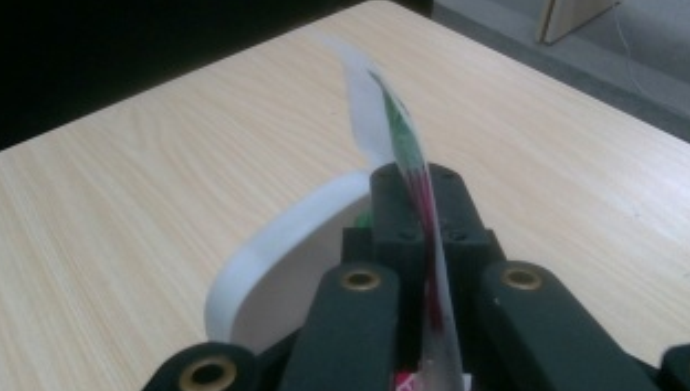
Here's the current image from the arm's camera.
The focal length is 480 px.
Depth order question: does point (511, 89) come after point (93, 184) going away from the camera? yes
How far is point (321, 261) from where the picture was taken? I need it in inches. The depth is 4.9 inches.
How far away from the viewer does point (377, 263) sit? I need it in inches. About 3.0 inches from the camera.
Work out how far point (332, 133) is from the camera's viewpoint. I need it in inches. It's about 16.9 inches away.
